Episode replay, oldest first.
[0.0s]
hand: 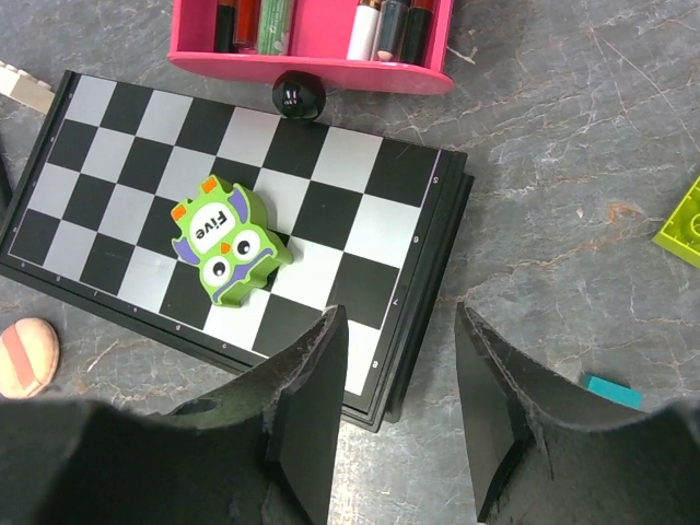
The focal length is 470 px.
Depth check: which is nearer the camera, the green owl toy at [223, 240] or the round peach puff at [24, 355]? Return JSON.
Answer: {"answer": "green owl toy"}
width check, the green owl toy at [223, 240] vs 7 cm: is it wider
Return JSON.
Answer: {"answer": false}
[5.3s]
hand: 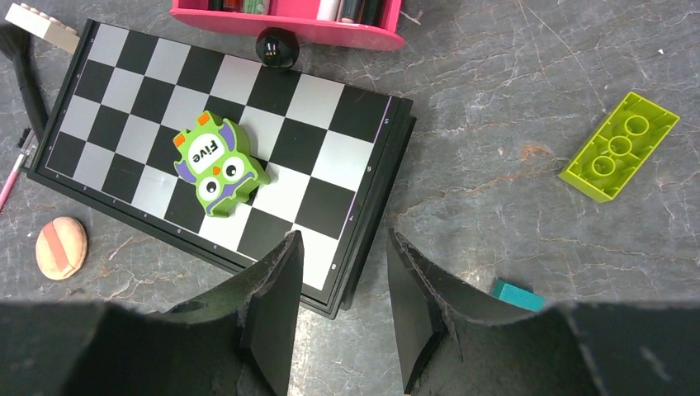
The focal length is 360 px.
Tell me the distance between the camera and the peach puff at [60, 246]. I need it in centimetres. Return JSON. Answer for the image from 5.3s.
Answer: {"answer_cm": 33.8}
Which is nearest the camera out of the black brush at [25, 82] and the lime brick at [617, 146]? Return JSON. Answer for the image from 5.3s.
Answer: {"answer": "lime brick"}
